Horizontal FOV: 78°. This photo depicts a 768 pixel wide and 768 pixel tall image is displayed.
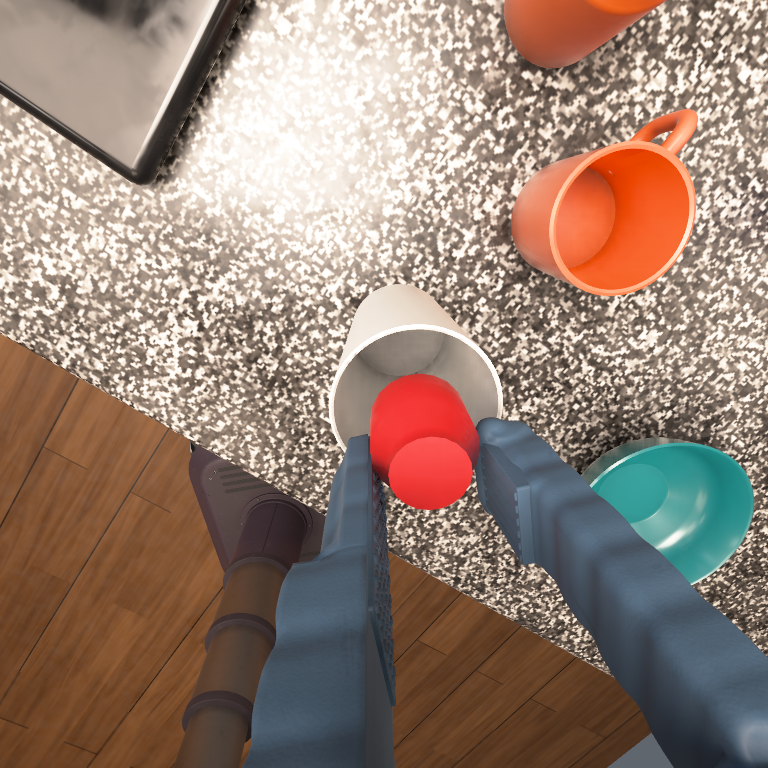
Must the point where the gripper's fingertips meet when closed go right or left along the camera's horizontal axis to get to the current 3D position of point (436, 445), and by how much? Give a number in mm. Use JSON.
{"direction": "right", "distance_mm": 19}

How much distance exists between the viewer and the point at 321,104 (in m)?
0.348

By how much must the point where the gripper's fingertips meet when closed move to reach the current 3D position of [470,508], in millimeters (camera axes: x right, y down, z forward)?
(88, 88, 275)

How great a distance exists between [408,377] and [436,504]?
0.052 meters

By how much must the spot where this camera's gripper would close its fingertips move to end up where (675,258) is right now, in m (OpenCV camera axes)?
(0.185, -0.115, 0.099)

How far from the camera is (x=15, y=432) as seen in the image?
4.610 ft

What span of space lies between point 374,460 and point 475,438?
0.122ft

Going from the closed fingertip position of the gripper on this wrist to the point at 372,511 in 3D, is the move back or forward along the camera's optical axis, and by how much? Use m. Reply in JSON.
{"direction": "back", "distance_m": 0.054}

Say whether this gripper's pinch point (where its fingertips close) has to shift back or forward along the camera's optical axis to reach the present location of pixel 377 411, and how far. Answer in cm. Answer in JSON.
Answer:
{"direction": "back", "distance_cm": 1.9}

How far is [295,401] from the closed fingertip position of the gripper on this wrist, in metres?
0.243

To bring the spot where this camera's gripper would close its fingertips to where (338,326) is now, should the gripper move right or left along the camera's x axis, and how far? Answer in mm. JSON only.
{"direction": "left", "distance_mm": 37}

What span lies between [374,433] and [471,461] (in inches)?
1.41

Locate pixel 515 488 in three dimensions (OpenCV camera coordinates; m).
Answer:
(0.041, 0.033, 0.148)

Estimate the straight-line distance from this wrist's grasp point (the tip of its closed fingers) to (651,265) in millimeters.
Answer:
240

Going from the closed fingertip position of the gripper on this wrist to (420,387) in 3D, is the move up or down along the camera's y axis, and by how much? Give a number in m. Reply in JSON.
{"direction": "up", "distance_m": 0.035}

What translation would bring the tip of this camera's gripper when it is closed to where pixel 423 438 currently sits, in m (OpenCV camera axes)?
(0.014, -0.019, -0.047)

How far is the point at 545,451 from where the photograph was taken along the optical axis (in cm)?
16.1

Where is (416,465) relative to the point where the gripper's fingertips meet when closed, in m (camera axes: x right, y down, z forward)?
(0.012, -0.009, -0.044)

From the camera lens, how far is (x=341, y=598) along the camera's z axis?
0.111 meters

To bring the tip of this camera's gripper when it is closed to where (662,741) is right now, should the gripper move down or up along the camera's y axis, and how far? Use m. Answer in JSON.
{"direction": "down", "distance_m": 0.039}
